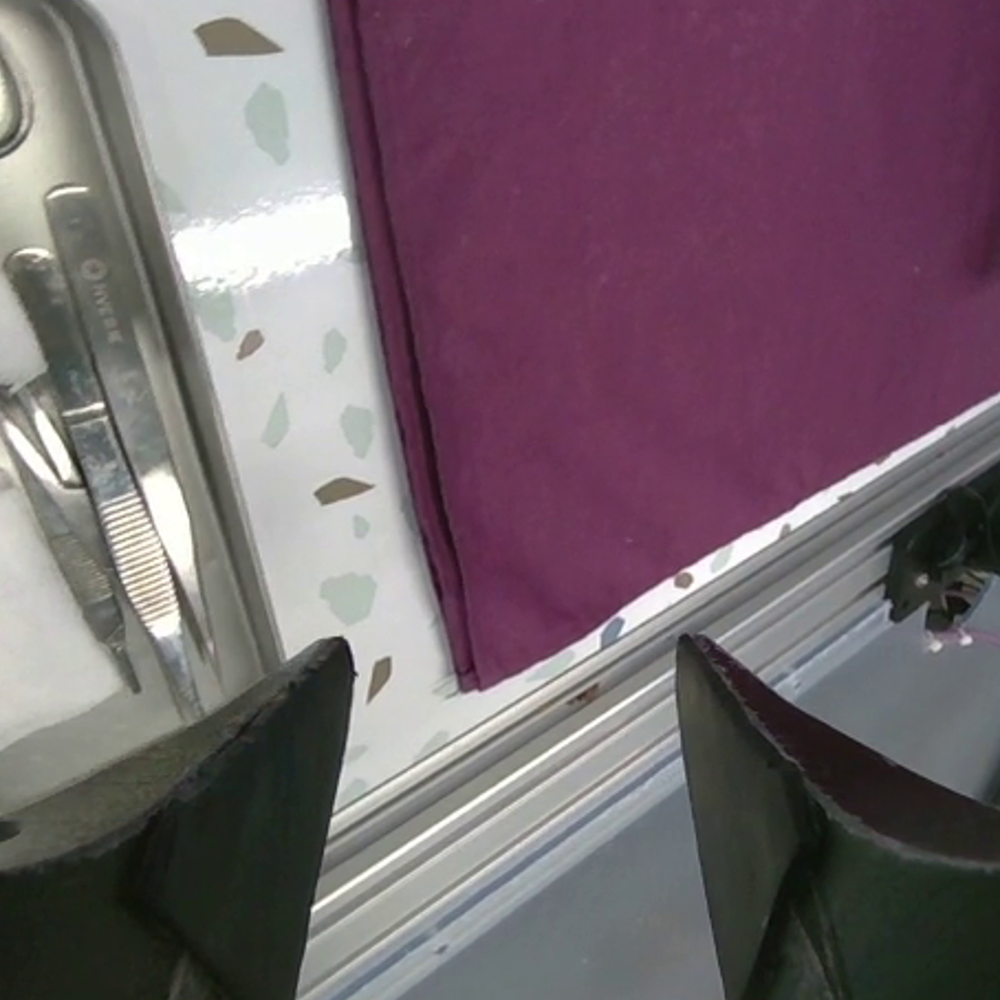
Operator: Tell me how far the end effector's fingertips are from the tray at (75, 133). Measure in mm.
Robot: 140 mm.
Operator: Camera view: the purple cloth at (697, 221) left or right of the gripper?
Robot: Right.
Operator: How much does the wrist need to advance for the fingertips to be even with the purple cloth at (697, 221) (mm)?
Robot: 186 mm.
